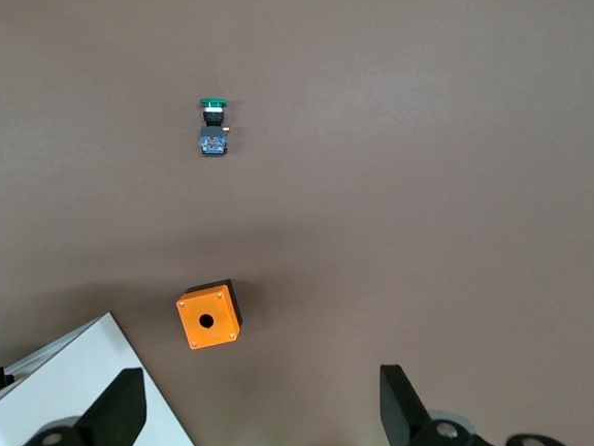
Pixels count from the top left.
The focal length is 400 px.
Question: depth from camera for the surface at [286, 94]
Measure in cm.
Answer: About 58.4 cm from the camera.

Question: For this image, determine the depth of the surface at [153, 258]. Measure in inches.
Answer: 25.0 in from the camera.

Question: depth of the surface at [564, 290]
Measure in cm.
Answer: It's 61.9 cm away.

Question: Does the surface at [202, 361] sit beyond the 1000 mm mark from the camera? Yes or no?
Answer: No

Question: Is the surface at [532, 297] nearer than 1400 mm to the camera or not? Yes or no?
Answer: Yes

